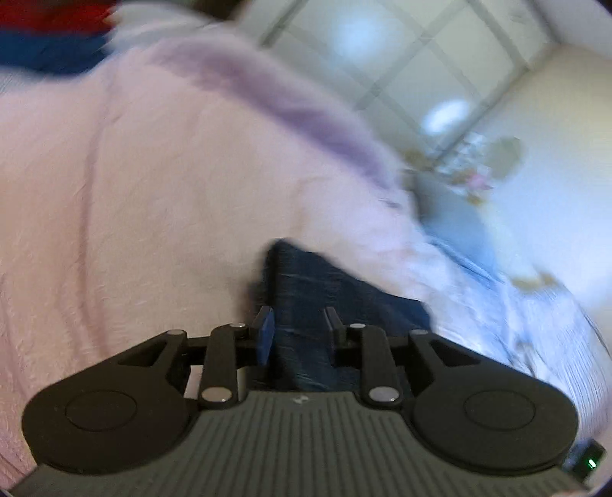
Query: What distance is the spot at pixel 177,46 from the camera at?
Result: Roughly 47.6 cm.
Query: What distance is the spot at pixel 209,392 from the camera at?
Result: Roughly 6.0 cm.
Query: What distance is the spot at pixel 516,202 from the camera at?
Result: Roughly 143.0 cm.
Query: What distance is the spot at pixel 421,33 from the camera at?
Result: Roughly 155.0 cm.
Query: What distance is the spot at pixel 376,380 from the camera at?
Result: Roughly 6.6 cm.
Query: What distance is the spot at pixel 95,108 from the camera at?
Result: Roughly 27.6 cm.
